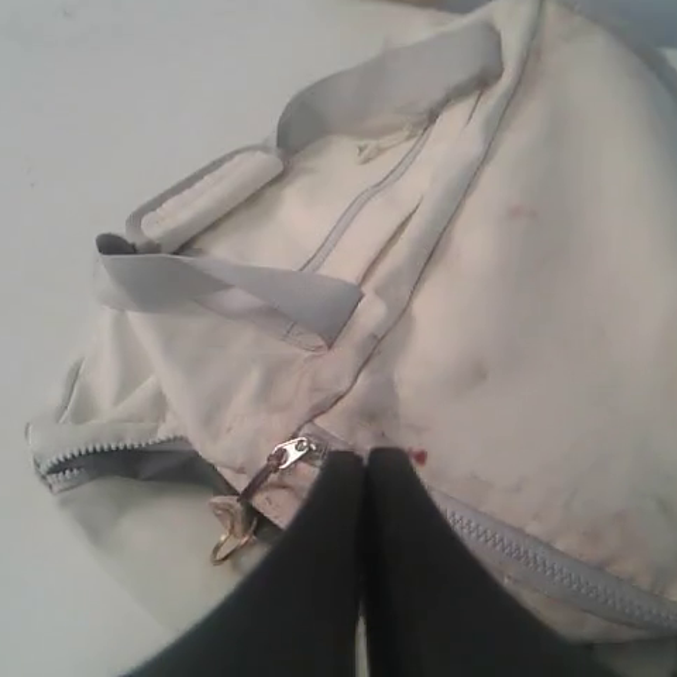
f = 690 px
how much to nudge the hand left or right for the bag near (586,325)
Report lengths in inches. Reply in plain English.
Answer:
Laterally, the bag near (586,325) lies away from the gripper tips by 4.6 inches right.
For the fingertips to meet the zipper near (571,571), what sideways, vertical and forward/back shift is required? Report lengths in inches. Reply in plain English.
Answer:
To bring the fingertips to the zipper near (571,571), the gripper must move 3.3 inches right, 4.8 inches down and 4.8 inches forward.
Need depth of the bag near (586,325) from the camera. Report lengths in inches. Reply in plain English.
Answer:
The bag near (586,325) appears at a camera distance of 14.3 inches.
